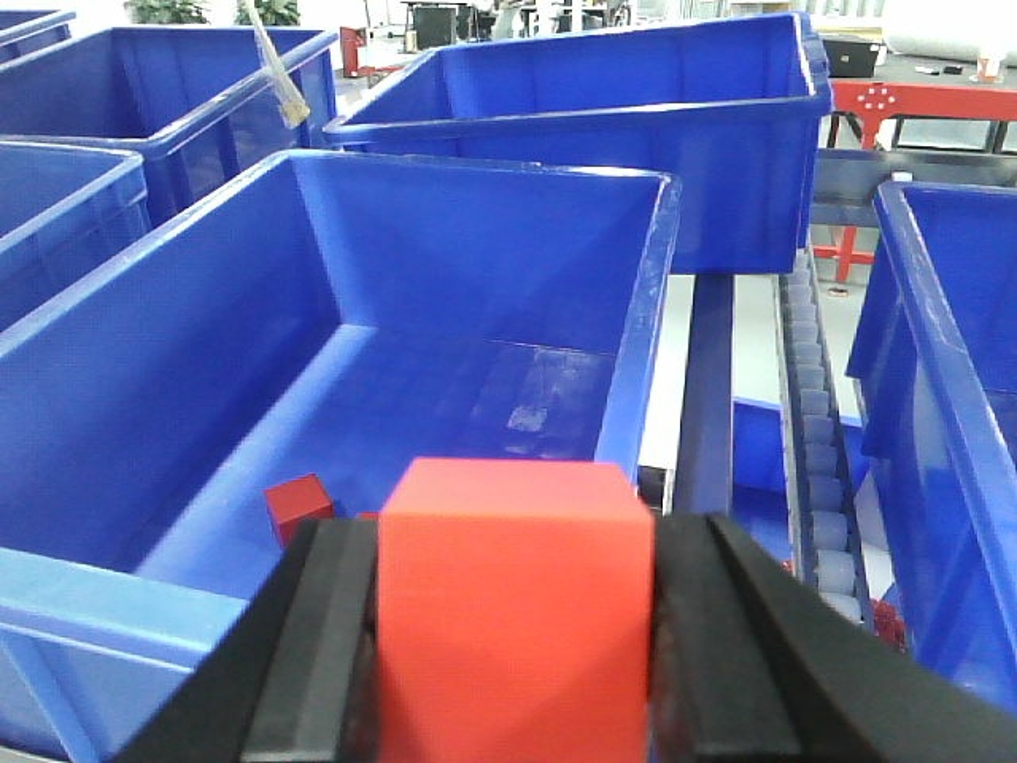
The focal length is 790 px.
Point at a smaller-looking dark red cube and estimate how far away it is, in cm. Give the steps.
Pixel: (297, 506)
Edges: (271, 519), (328, 495)
Size in pixels = sqrt((328 - 271)**2 + (519 - 495)**2) = 62 px
True size ~ 3.8 cm
Depth = focal length * true size / size in pixels = 790 * 3.8 / 62 = 48.4 cm
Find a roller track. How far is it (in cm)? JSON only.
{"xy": [828, 479], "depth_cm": 57.7}
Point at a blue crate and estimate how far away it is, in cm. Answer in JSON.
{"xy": [477, 318], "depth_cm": 71.3}
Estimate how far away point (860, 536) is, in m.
0.557
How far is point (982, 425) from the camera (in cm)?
35.9
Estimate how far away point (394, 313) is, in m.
0.734
